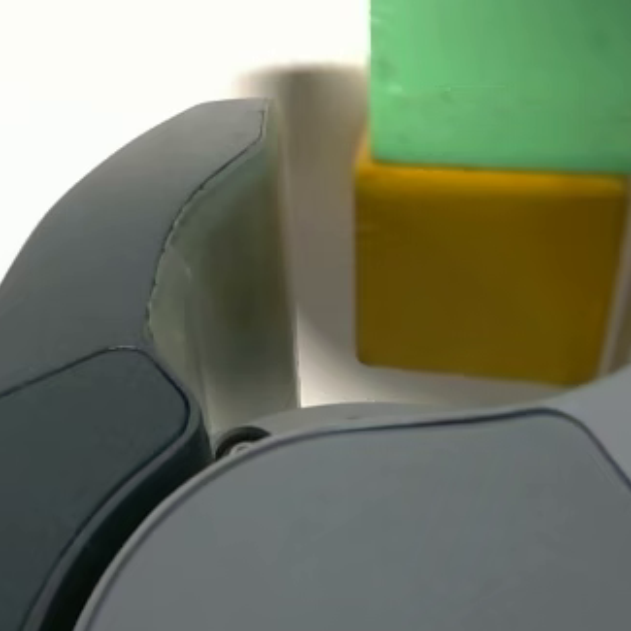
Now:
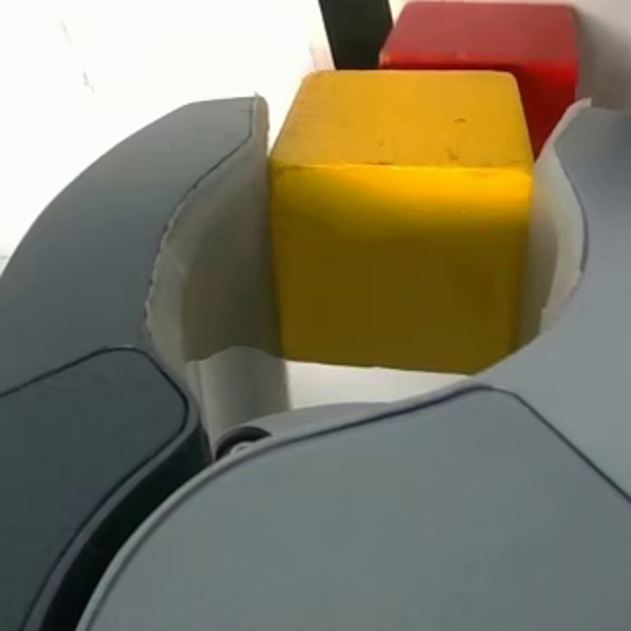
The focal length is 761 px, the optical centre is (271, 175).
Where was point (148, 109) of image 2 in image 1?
out of view
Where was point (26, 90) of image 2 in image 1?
out of view
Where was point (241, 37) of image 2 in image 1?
out of view
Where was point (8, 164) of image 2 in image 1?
out of view
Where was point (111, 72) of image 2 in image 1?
out of view
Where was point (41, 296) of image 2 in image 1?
on the gripper
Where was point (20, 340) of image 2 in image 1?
on the gripper
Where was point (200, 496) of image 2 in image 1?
on the gripper
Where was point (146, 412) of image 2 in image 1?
on the gripper
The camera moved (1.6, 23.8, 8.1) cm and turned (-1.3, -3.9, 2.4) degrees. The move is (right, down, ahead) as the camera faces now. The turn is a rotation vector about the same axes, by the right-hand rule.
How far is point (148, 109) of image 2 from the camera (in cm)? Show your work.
Match in image 1: out of view, so can't triangulate
Depth by eye ~ 23.1 cm
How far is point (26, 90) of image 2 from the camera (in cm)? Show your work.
Match in image 1: out of view, so can't triangulate
Depth by eye ~ 24.0 cm
